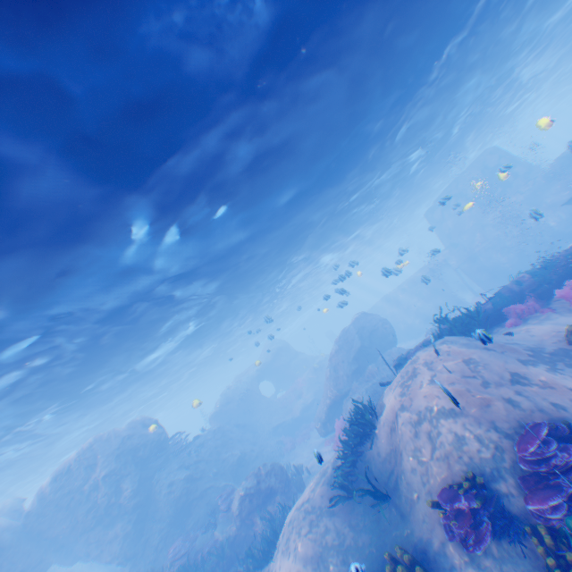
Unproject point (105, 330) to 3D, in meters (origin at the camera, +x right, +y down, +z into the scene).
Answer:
(-8.90, 2.18, 14.06)

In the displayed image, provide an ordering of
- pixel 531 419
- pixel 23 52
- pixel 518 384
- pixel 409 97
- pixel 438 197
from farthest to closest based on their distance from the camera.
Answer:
pixel 438 197
pixel 409 97
pixel 518 384
pixel 531 419
pixel 23 52

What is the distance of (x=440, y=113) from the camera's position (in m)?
17.7

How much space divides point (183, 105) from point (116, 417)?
115 ft

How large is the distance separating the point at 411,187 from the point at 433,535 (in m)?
28.5

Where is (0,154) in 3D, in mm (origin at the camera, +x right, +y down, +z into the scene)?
(-5675, -2620, 5684)

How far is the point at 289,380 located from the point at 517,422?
33040 mm

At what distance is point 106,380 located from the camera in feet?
65.6

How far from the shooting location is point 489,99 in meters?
21.3

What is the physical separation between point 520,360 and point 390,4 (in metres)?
11.0

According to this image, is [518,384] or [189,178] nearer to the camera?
[518,384]

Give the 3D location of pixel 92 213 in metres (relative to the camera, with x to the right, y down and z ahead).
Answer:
(-5.49, -2.07, 8.12)

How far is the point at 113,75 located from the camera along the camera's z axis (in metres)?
5.77

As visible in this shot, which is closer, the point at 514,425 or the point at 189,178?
the point at 514,425

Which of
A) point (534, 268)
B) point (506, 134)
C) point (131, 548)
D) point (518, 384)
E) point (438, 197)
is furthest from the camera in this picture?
point (506, 134)

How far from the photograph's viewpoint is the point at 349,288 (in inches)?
3068

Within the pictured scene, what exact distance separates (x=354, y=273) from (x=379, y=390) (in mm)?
43234

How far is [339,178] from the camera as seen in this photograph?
53.7ft

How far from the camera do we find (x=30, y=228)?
7355mm

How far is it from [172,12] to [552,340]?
41.2ft

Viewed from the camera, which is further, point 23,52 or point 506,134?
point 506,134

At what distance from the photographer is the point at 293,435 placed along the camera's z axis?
89.2 feet

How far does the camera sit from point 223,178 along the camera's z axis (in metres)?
10.3
